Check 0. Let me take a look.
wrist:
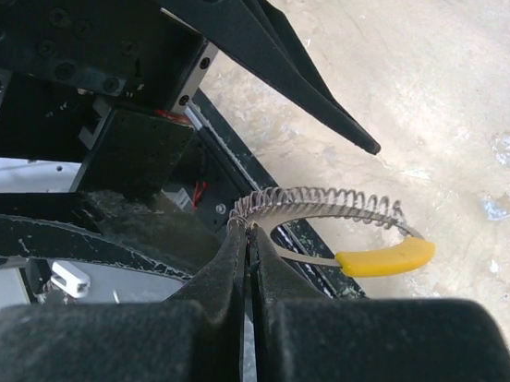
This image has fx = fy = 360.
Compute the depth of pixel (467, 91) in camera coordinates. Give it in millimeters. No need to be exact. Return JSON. {"answer_mm": 318}
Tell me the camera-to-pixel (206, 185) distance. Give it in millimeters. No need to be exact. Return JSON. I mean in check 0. {"answer_mm": 495}
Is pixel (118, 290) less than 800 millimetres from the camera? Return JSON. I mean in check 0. {"answer": true}
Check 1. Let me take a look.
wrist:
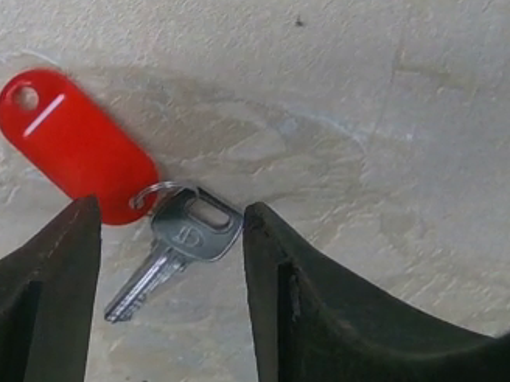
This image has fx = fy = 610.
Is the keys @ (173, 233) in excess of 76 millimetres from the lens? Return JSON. {"answer": true}
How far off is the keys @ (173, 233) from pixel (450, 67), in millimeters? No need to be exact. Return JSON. {"answer_mm": 85}
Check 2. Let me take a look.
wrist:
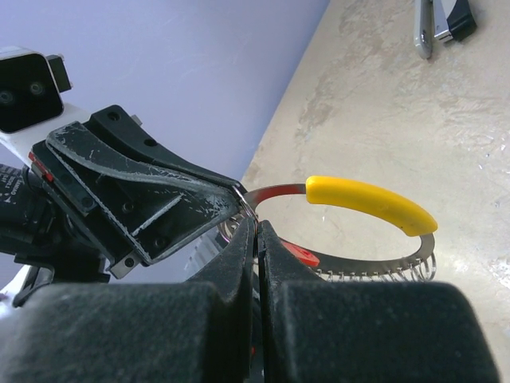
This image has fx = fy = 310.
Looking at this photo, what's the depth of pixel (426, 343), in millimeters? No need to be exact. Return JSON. {"answer_mm": 31}
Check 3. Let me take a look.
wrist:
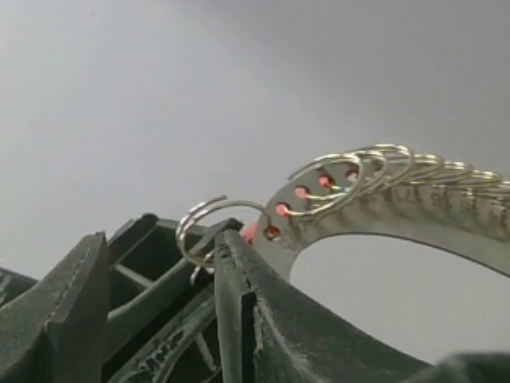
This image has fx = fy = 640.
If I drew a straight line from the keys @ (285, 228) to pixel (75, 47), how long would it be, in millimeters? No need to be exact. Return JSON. {"answer_mm": 740}
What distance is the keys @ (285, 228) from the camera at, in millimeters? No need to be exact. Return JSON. {"answer_mm": 168}
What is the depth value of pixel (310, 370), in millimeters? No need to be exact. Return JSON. {"answer_mm": 71}
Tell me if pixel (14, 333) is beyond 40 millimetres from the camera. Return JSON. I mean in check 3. {"answer": true}
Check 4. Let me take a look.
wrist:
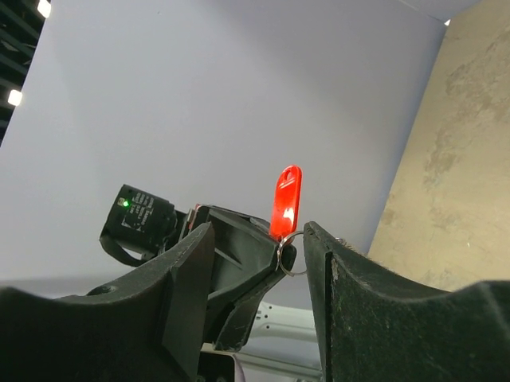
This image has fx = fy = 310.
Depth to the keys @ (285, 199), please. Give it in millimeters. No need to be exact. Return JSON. {"answer_mm": 170}
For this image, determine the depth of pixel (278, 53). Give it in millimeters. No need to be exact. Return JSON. {"answer_mm": 776}
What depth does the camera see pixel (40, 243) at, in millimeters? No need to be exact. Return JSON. {"answer_mm": 714}
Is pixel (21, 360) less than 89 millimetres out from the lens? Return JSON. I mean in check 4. {"answer": true}
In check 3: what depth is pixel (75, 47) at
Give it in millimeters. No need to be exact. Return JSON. {"answer_mm": 834}
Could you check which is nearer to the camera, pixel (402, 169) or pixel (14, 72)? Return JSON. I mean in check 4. {"answer": "pixel (402, 169)"}
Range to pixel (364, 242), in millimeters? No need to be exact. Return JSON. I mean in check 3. {"answer_mm": 843}
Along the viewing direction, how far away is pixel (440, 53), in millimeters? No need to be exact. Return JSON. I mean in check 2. {"answer_mm": 397}
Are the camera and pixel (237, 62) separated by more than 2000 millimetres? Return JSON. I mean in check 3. {"answer": false}
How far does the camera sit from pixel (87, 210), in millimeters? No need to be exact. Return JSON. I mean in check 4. {"answer_mm": 727}
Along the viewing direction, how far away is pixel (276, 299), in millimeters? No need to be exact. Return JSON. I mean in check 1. {"answer_mm": 108}
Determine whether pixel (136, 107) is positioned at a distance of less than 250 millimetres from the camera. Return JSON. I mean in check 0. {"answer": true}
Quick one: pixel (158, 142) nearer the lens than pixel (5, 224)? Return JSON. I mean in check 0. {"answer": false}
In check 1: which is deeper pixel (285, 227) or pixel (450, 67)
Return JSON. {"answer": "pixel (450, 67)"}
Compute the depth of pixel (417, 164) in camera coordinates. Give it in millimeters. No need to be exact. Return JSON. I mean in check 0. {"answer_mm": 341}
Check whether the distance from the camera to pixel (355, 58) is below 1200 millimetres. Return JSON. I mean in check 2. {"answer": true}
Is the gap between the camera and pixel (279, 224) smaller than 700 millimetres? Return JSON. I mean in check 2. {"answer": true}
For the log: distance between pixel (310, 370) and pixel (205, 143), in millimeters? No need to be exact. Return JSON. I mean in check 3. {"answer_mm": 773}
